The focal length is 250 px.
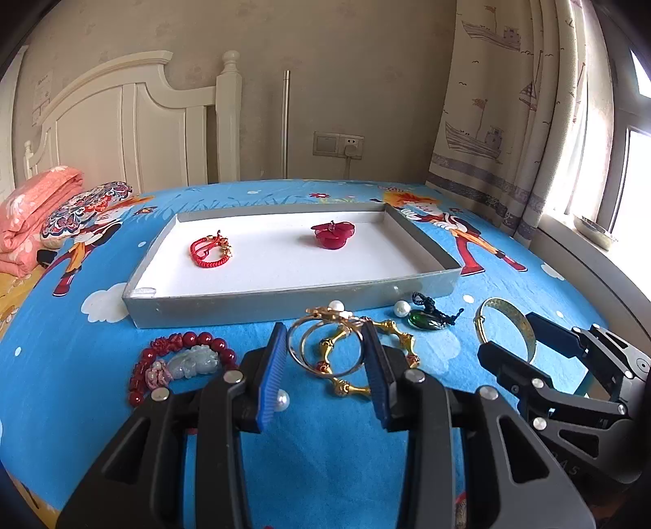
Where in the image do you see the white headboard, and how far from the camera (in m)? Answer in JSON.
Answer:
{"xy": [134, 118], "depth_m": 0.620}

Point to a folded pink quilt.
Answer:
(36,212)

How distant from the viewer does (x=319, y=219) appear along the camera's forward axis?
0.324 meters

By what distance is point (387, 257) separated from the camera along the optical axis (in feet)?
0.900

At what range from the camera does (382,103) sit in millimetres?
725

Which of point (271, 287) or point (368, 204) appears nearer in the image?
point (271, 287)

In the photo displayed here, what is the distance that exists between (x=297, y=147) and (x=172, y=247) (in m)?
0.688

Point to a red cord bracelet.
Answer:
(208, 248)

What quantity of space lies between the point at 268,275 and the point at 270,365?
15.7 cm

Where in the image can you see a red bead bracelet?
(148, 355)

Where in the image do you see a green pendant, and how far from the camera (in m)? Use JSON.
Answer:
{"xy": [424, 319], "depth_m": 0.189}

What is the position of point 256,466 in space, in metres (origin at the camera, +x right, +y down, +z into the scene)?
(-0.035, 0.102, 0.095)

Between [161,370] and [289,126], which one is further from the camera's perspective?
[289,126]

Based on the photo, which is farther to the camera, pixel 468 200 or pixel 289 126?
pixel 289 126

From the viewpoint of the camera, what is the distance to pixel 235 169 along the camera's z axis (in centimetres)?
77.3

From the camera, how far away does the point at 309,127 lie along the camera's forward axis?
0.765 metres

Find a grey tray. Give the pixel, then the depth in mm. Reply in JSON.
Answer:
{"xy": [285, 302], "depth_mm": 176}

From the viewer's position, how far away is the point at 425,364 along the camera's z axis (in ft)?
0.520

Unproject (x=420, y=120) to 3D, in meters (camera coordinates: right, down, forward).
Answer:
(0.351, -0.536, 0.753)

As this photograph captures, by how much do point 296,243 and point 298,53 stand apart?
0.773 m

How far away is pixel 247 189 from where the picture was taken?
0.464 meters

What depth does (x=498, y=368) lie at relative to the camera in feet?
0.366

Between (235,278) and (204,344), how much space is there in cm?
8.5
